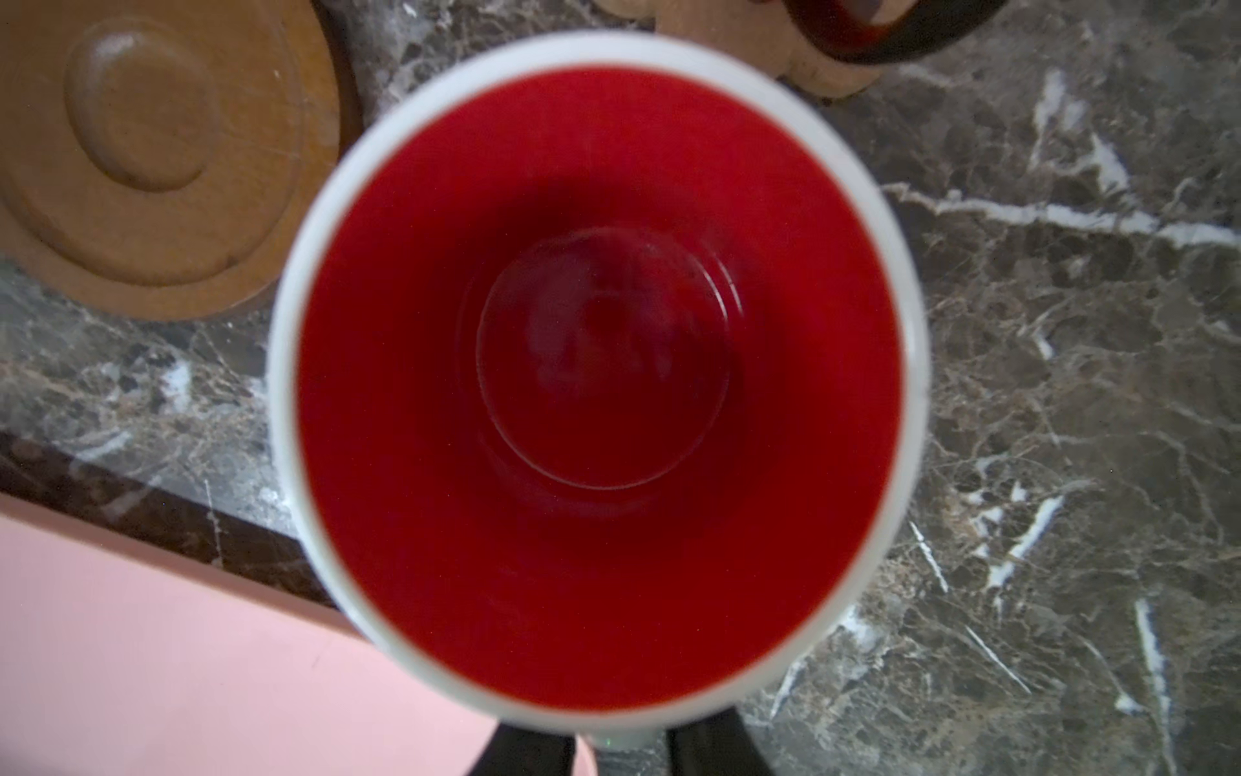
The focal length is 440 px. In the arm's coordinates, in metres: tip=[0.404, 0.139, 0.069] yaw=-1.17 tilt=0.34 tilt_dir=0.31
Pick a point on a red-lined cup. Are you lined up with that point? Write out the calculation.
Red-lined cup: pixel (601, 373)
Going straight down, the gripper lands at: (610, 518)
Error right in the image ≈ -0.003 m
Error up in the image ≈ 0.049 m
Image right, in the arm's axes = (cos(yaw), sin(yaw)) = (cos(-1.17), sin(-1.17)) = (0.390, -0.921)
Image up, in the arm's axes = (-sin(yaw), cos(yaw)) = (0.921, 0.390)
Move = error right × image right + error up × image up = -0.003 × (0.390, -0.921) + 0.049 × (0.921, 0.390) = (0.044, 0.022) m
Target = tip + move = (0.404, 0.139) + (0.044, 0.022) = (0.448, 0.161) m
Distance to move = √(0.044² + 0.022²) = 0.049 m
Lined up (within 0.02 m)? 0.049 ≥ 0.02, so no
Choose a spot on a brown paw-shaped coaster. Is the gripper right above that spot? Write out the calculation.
Brown paw-shaped coaster: pixel (743, 28)
Going straight down, the gripper lands at: (610, 518)
Error right in the image ≈ 0.038 m
Error up in the image ≈ 0.141 m
Image right, in the arm's axes = (cos(yaw), sin(yaw)) = (cos(-1.17), sin(-1.17)) = (0.390, -0.921)
Image up, in the arm's axes = (-sin(yaw), cos(yaw)) = (0.921, 0.390)
Move = error right × image right + error up × image up = 0.038 × (0.390, -0.921) + 0.141 × (0.921, 0.390) = (0.145, 0.020) m
Target = tip + move = (0.404, 0.139) + (0.145, 0.020) = (0.549, 0.159) m
Distance to move = √(0.145² + 0.020²) = 0.146 m
Lined up (within 0.02 m)? 0.146 ≥ 0.02, so no
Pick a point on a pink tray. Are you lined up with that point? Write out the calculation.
Pink tray: pixel (170, 669)
Going straight down, the gripper lands at: (610, 518)
Error right in the image ≈ -0.151 m
Error up in the image ≈ -0.047 m
Image right, in the arm's axes = (cos(yaw), sin(yaw)) = (cos(-1.17), sin(-1.17)) = (0.390, -0.921)
Image up, in the arm's axes = (-sin(yaw), cos(yaw)) = (0.921, 0.390)
Move = error right × image right + error up × image up = -0.151 × (0.390, -0.921) + (-0.047) × (0.921, 0.390) = (-0.102, 0.121) m
Target = tip + move = (0.404, 0.139) + (-0.102, 0.121) = (0.302, 0.260) m
Distance to move = √((-0.102)² + 0.121²) = 0.158 m
Lined up (within 0.02 m)? 0.158 ≥ 0.02, so no
